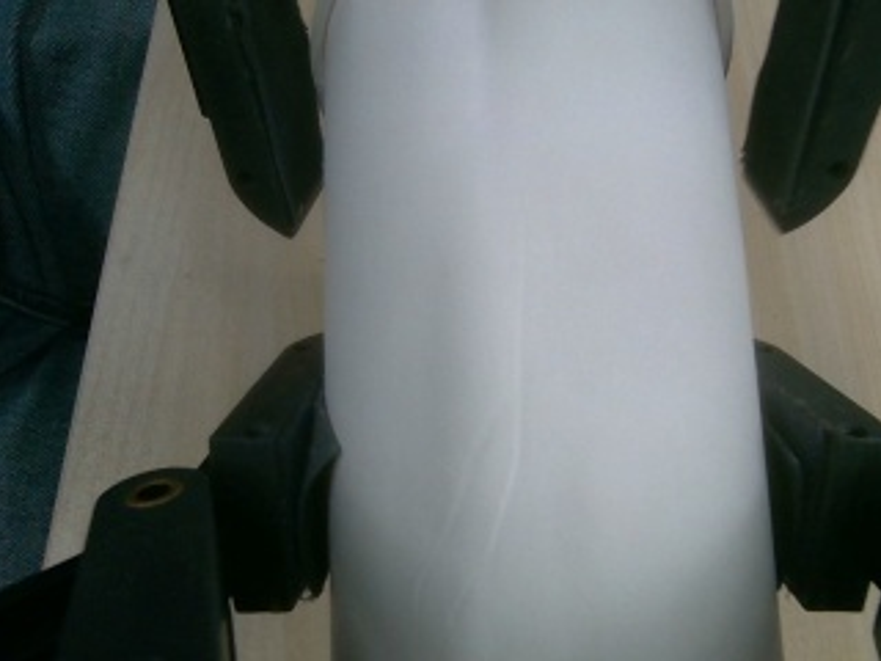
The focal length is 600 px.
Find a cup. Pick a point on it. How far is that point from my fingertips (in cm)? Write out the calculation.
Where the fingertips would meet: pixel (519, 365), depth ≈ 11.2 cm
Cup: pixel (538, 342), depth ≈ 6.4 cm
Forward = object depth - fingertip depth = 6.4 - 11.2 = -4.8 cm
Right of the fingertips ≈ -0.2 cm
Down from the fingertips ≈ -0.5 cm
Distance = √(forward² + right² + down²) = √((-4.8)² + (-0.2)² + (-0.5)²) = 4.8 cm
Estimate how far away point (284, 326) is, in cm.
15.1
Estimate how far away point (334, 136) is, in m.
0.085
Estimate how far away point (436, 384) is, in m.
0.064
